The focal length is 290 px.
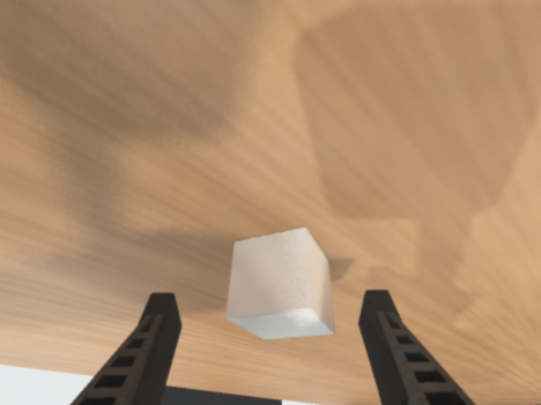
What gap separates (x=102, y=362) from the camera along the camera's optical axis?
0.318 m

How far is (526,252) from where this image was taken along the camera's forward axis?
10.5 cm

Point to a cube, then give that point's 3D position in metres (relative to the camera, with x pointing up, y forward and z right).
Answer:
(281,286), at (-0.024, 0.087, 0.003)

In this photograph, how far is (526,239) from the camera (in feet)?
0.321

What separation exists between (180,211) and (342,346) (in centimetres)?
19.3

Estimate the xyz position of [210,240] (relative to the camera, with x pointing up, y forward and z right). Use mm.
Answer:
(-13, 104, -21)

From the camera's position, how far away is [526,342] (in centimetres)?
20.3

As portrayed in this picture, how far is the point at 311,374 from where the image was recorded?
342 millimetres

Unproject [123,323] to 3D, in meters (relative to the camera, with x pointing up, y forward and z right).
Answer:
(-0.078, 0.194, -0.094)

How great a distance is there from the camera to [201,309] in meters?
0.167

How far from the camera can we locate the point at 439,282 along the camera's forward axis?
0.127 m

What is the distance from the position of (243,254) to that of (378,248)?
1.89 inches

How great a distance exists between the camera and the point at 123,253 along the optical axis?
0.114 metres

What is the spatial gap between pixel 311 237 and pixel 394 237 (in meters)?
0.028

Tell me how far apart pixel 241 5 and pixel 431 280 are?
0.418 feet
